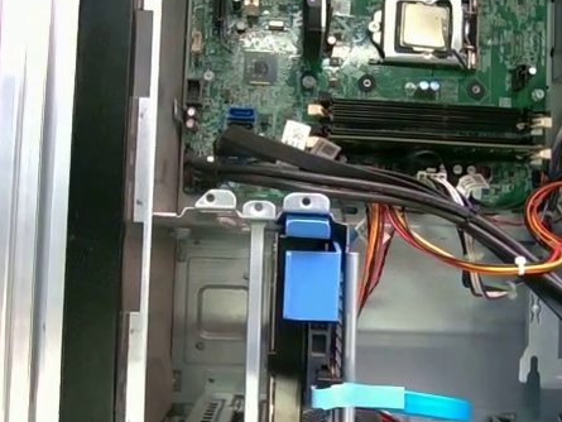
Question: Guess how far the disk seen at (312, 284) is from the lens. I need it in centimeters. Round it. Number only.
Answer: 19

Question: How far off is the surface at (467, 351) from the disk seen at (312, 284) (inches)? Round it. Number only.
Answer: 8

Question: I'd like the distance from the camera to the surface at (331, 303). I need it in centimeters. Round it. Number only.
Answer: 19

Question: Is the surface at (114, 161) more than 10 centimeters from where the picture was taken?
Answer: yes

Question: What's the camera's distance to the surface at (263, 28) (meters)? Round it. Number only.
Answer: 0.34

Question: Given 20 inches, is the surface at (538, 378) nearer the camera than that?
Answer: yes

